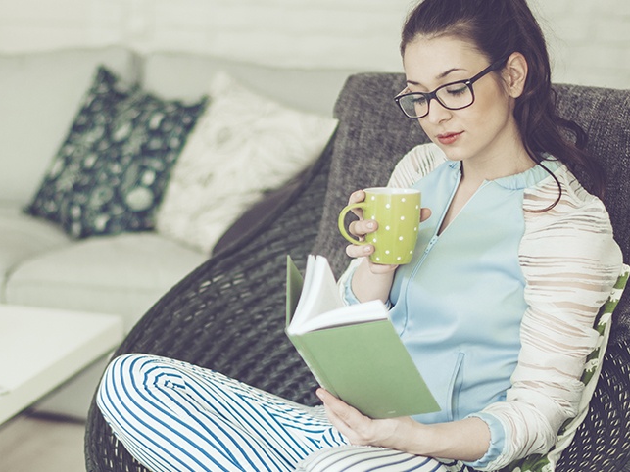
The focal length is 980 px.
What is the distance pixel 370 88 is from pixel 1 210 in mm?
1626

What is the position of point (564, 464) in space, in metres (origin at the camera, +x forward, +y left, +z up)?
(1.27, -0.32, -0.29)

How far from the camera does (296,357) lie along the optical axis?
5.15 feet

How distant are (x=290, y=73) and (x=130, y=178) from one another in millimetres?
549

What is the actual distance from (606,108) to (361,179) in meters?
0.40

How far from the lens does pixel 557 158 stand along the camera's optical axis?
1284mm

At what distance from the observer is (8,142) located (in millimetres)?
2923

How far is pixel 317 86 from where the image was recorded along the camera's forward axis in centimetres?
273

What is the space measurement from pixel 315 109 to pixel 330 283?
165 centimetres

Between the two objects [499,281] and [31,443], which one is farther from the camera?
[31,443]

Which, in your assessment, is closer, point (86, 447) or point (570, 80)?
point (86, 447)

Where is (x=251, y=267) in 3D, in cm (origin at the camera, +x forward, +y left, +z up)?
(165, 11, -5)

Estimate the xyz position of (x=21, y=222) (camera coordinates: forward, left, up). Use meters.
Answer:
(2.72, 0.82, 0.04)

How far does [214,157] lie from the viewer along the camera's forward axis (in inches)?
98.3

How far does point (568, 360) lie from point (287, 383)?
532mm

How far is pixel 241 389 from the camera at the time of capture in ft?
4.43

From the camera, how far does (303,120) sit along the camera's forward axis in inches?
96.4

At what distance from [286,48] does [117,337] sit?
160 centimetres

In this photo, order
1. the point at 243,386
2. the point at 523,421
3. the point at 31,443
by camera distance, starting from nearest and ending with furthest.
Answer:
1. the point at 523,421
2. the point at 243,386
3. the point at 31,443

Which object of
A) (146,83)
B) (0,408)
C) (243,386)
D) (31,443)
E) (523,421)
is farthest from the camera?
(146,83)

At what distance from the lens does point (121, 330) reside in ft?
6.99

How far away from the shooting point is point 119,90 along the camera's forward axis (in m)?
2.84

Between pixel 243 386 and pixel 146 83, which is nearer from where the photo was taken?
pixel 243 386
